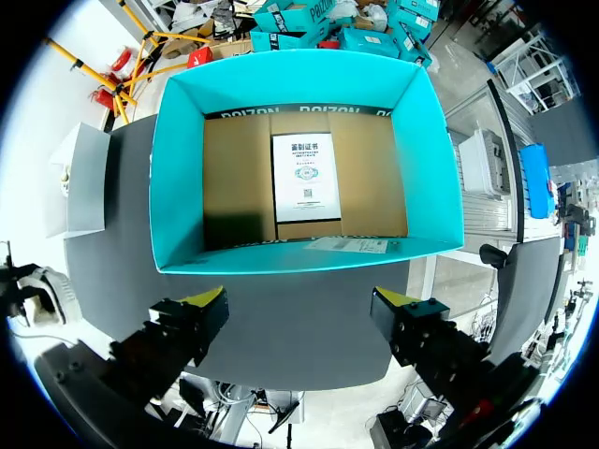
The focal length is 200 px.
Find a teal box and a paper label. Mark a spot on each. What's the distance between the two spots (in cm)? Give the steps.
Teal box: pixel (200, 95), depth ≈ 25.4 cm
Paper label: pixel (306, 189), depth ≈ 34.3 cm
Gap across the image ≈ 24.3 cm
Depth gap = 34.3 − 25.4 = 8.9 cm
Straight-line distance = √(gap across the image² + depth gap²) = √(24.3² + 8.9²) = 25.9 cm
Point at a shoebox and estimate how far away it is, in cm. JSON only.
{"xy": [319, 167], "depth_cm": 34.3}
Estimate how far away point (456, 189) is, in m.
0.196
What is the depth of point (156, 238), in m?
0.195
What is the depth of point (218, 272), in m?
0.191
